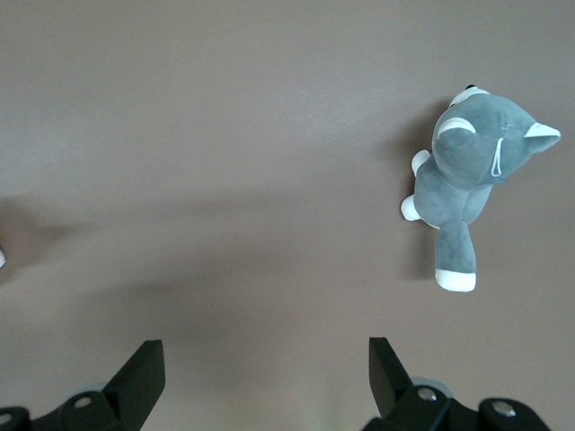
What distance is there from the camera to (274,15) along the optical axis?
507mm

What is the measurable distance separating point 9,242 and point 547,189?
89.2 centimetres

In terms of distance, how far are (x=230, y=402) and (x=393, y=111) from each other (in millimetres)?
582

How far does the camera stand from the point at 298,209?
0.565m

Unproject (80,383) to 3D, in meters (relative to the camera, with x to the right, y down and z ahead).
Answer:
(-0.384, 0.307, 0.632)

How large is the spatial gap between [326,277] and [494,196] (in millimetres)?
303

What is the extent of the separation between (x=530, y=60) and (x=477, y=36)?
0.089 metres

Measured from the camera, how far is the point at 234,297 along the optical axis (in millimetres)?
597

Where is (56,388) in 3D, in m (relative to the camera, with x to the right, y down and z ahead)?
(-0.430, 0.316, 0.635)

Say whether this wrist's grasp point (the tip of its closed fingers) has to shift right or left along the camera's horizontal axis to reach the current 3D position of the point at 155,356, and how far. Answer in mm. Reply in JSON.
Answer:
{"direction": "left", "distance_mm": 47}

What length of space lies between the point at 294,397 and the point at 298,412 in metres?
0.034

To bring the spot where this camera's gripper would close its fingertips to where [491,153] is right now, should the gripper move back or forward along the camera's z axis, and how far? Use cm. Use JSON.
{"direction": "forward", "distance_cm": 23.7}

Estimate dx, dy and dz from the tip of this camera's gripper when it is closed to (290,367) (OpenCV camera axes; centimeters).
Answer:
(1.3, 21.2, 46.0)

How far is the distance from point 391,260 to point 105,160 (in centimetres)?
49.2

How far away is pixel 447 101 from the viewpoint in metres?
0.529

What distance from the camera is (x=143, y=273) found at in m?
0.589

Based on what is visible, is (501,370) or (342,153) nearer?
(342,153)

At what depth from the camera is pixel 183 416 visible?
0.644m

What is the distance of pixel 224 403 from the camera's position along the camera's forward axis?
2.096ft

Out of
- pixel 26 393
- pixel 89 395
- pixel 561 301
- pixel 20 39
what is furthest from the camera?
pixel 26 393

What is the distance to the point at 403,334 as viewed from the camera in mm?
609

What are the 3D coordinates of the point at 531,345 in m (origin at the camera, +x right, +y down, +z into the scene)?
(0.430, 0.228, 0.612)

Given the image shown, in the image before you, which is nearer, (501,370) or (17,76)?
(17,76)

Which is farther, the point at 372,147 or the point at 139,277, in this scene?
the point at 139,277

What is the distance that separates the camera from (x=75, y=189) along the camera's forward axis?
560 millimetres

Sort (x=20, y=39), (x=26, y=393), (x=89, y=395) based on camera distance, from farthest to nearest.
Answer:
(x=26, y=393) → (x=20, y=39) → (x=89, y=395)

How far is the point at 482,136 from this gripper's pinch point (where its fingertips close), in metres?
0.362
